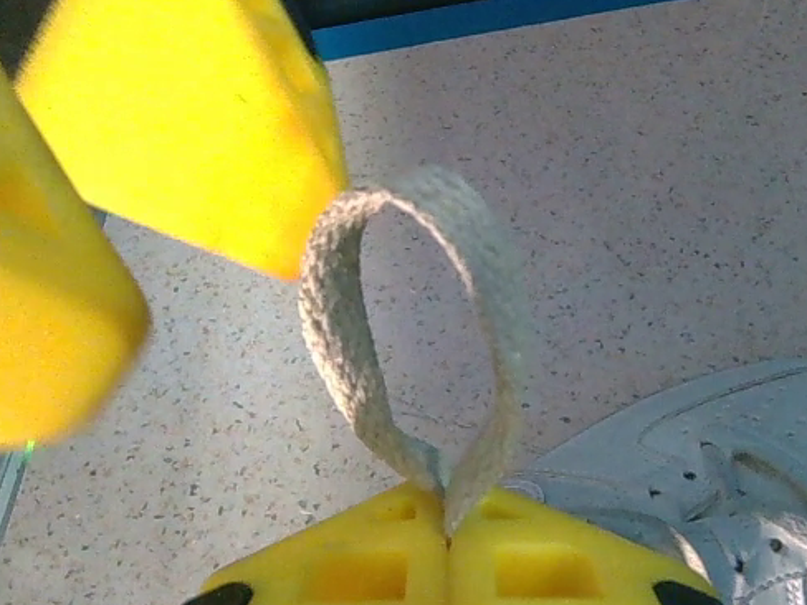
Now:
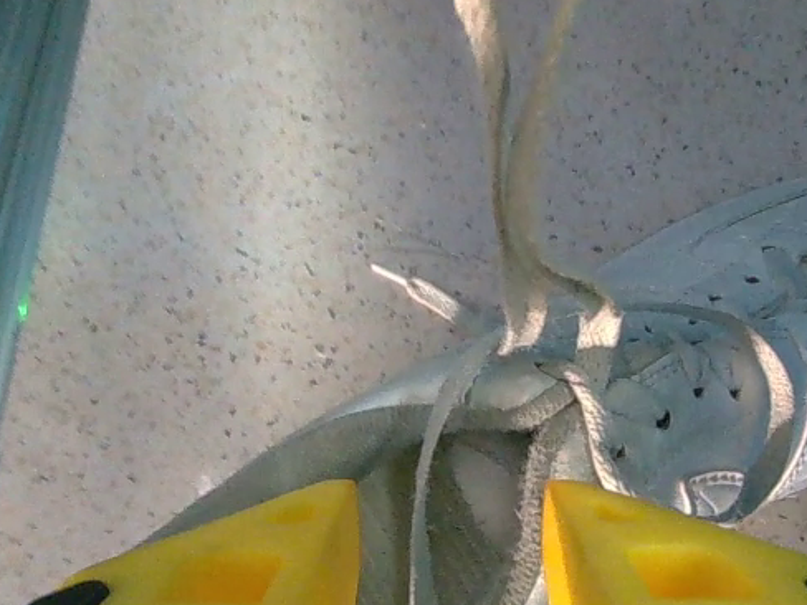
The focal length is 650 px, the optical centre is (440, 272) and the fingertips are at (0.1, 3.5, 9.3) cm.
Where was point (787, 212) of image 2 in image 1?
[728, 405]
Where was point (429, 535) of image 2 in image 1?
out of view
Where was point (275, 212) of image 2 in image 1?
[272, 367]
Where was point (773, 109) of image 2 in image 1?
[730, 291]
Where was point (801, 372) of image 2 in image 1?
[725, 575]
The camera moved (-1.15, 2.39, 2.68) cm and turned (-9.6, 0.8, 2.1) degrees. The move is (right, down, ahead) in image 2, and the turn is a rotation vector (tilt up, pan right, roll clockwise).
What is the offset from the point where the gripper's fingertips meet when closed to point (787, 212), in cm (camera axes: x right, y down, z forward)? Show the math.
In image 1: (728, 405)
Lens distortion: small
Corrected for the turn = (728, 405) rotated by (9.6, -0.8, -2.1) degrees = (715, 284)
Shift in x = 715 - 787 = -72 px
Pixels from centre = 715 - 440 = 275 px
Depth = (focal length * move right - pixels from centre * move ahead) / shift = (650 * (-1.15) - 275 * 2.68) / (-72) = (-747.5 - 737) / (-72) = -1484.5 / (-72) = 20.6 cm
Right of the camera = (x - centre x) * depth / focal length = (787 - 440) * 20.6 / 650 = 11.0 cm
Down from the camera = (y - centre y) * depth / focal length = (212 - 272) * 20.6 / 650 = -1.9 cm
From the fingertips = (right, down, depth) - fingertips = (11.0, -1.9, 20.6) - (0.1, 3.5, 9.3) = (10.9, -5.4, 11.3) cm
Between the fingers? no
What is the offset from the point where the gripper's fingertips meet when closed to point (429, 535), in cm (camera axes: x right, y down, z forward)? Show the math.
In image 1: out of view, so can't triangulate
Estimated depth ~ 14.6 cm
Right of the camera = (x - centre x) * depth / focal length = (429 - 440) * 14.6 / 650 = -0.2 cm
Down from the camera = (y - centre y) * depth / focal length = (535 - 272) * 14.6 / 650 = 5.9 cm
From the fingertips = (right, down, depth) - fingertips = (-0.2, 5.9, 14.6) - (0.1, 3.5, 9.3) = (-0.3, 2.4, 5.3) cm
Between the fingers? no
